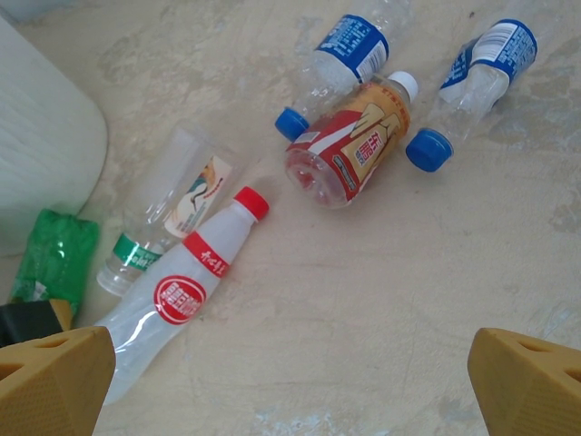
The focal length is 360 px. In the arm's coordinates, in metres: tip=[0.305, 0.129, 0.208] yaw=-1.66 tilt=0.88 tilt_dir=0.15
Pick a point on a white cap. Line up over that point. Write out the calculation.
White cap: pixel (402, 77)
Where the gripper would land: (364, 353)
Gap right in the image ≈ 0.052 m
Gap up in the image ≈ 0.217 m
Image right, in the arm's axes = (cos(yaw), sin(yaw)) = (cos(-1.66), sin(-1.66)) = (-0.089, -0.996)
Image up, in the arm's axes = (-sin(yaw), cos(yaw)) = (0.996, -0.089)
Move = gap right × image right + gap up × image up = 0.052 × (-0.089, -0.996) + 0.217 × (0.996, -0.089) = (0.212, -0.071) m
Goal = tip + move = (0.305, 0.129) + (0.212, -0.071) = (0.517, 0.058) m
Distance to move = √(0.212² + (-0.071)²) = 0.224 m
Lined up before the move (within 0.02 m)? 0.224 ≥ 0.02, so no
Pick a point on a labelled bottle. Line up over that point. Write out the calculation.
Labelled bottle: pixel (331, 161)
Where the gripper would land: (364, 353)
Gap right in the image ≈ -0.006 m
Gap up in the image ≈ 0.125 m
Image right, in the arm's axes = (cos(yaw), sin(yaw)) = (cos(-1.66), sin(-1.66)) = (-0.089, -0.996)
Image up, in the arm's axes = (-sin(yaw), cos(yaw)) = (0.996, -0.089)
Move = gap right × image right + gap up × image up = -0.006 × (-0.089, -0.996) + 0.125 × (0.996, -0.089) = (0.125, -0.005) m
Goal = tip + move = (0.305, 0.129) + (0.125, -0.005) = (0.430, 0.124) m
Distance to move = √(0.125² + (-0.005)²) = 0.125 m
Lined up before the move (within 0.02 m)? 0.125 ≥ 0.02, so no
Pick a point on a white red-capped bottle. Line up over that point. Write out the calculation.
White red-capped bottle: pixel (166, 297)
Where the gripper would land: (364, 353)
Gap right in the image ≈ -0.142 m
Gap up in the image ≈ 0.039 m
Image right, in the arm's axes = (cos(yaw), sin(yaw)) = (cos(-1.66), sin(-1.66)) = (-0.089, -0.996)
Image up, in the arm's axes = (-sin(yaw), cos(yaw)) = (0.996, -0.089)
Move = gap right × image right + gap up × image up = -0.142 × (-0.089, -0.996) + 0.039 × (0.996, -0.089) = (0.051, 0.138) m
Goal = tip + move = (0.305, 0.129) + (0.051, 0.138) = (0.356, 0.267) m
Distance to move = √(0.051² + 0.138²) = 0.147 m
Lined up before the move (within 0.02 m)? 0.147 ≥ 0.02, so no
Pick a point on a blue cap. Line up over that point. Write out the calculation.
Blue cap: pixel (428, 150)
Where the gripper would land: (364, 353)
Gap right in the image ≈ 0.062 m
Gap up in the image ≈ 0.141 m
Image right, in the arm's axes = (cos(yaw), sin(yaw)) = (cos(-1.66), sin(-1.66)) = (-0.089, -0.996)
Image up, in the arm's axes = (-sin(yaw), cos(yaw)) = (0.996, -0.089)
Move = gap right × image right + gap up × image up = 0.062 × (-0.089, -0.996) + 0.141 × (0.996, -0.089) = (0.135, -0.074) m
Goal = tip + move = (0.305, 0.129) + (0.135, -0.074) = (0.440, 0.055) m
Distance to move = √(0.135² + (-0.074)²) = 0.154 m
Lined up before the move (within 0.02 m)? 0.154 ≥ 0.02, so no
